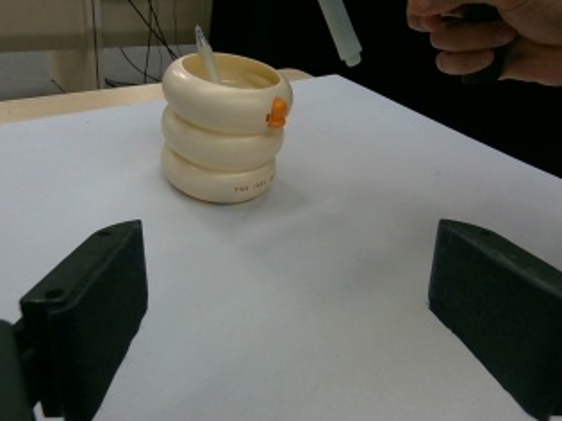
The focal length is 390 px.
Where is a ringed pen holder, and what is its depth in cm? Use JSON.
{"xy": [223, 116], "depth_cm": 27.2}
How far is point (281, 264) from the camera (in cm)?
28.3
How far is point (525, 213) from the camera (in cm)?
40.6
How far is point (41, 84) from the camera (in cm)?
201.5
